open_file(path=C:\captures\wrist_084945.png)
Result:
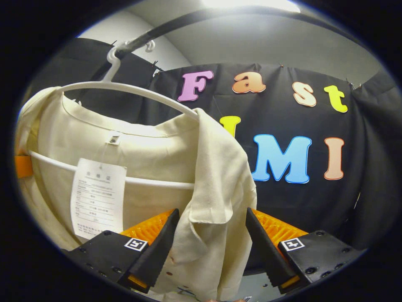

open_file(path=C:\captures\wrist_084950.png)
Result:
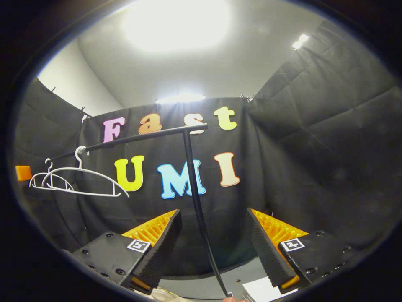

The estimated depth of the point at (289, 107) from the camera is 0.66 m.
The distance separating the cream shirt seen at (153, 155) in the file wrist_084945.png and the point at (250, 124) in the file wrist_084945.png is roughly 0.71 m.
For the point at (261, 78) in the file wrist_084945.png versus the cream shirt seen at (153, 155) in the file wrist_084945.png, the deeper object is the point at (261, 78) in the file wrist_084945.png.
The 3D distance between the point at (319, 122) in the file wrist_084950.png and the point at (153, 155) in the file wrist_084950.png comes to 1.15 m.
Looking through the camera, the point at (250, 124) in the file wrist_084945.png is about 0.73 m away.
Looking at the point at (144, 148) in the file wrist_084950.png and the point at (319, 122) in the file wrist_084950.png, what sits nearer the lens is the point at (319, 122) in the file wrist_084950.png.
